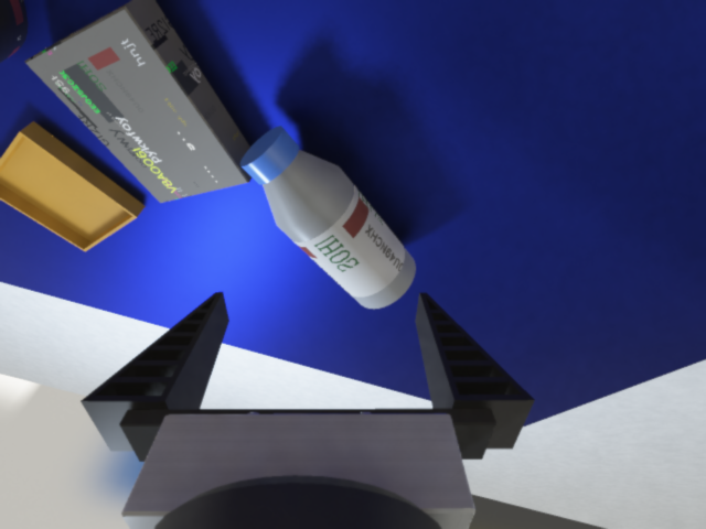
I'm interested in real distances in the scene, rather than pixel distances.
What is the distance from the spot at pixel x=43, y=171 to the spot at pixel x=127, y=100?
14.0 cm
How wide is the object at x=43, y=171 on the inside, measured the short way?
7.7 cm
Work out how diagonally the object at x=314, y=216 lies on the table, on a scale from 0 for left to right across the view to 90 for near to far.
54°
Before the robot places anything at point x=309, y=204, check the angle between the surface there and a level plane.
41°
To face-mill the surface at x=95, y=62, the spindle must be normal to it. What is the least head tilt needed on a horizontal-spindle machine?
90°
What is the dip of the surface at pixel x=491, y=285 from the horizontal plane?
0°
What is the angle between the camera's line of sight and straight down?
52°
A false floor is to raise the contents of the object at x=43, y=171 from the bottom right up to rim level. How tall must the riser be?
1.0 cm
